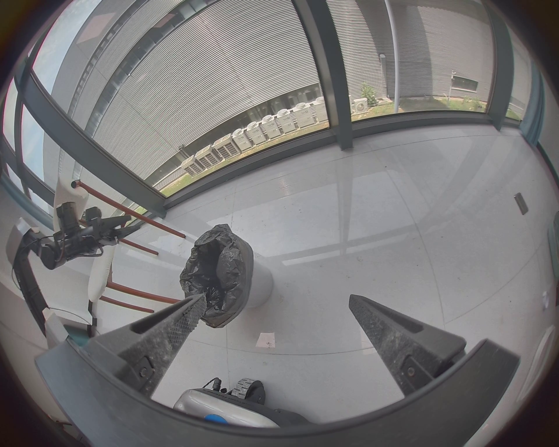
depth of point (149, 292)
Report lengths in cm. It's about 81.1 centimetres away.
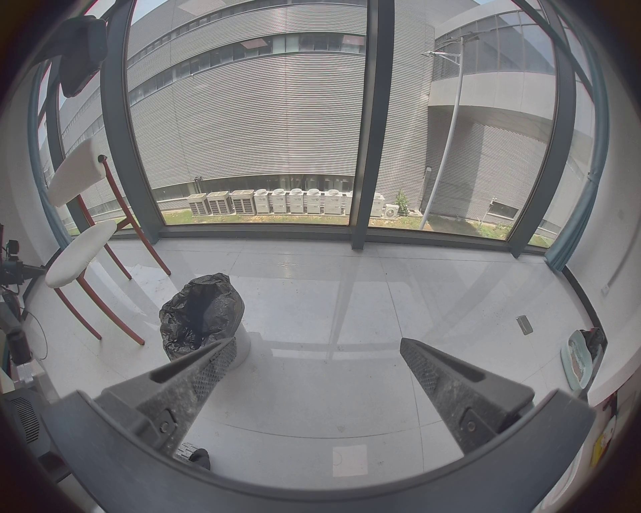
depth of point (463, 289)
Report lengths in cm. It's about 75.6 centimetres away.
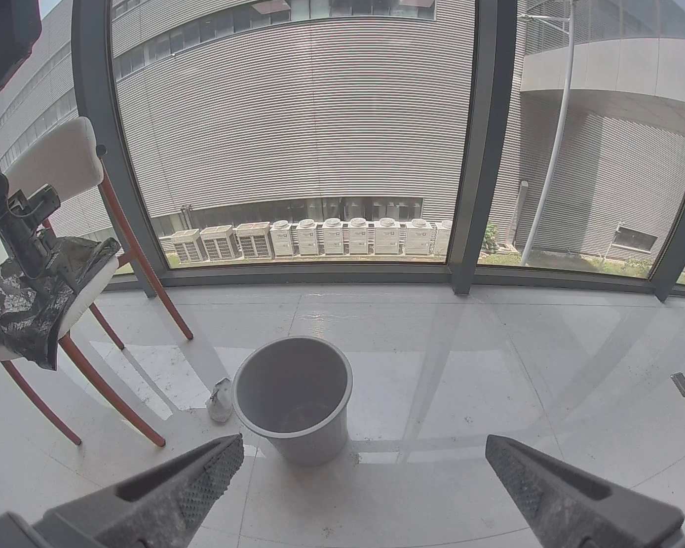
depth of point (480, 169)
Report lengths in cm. It's about 75.4 centimetres away.
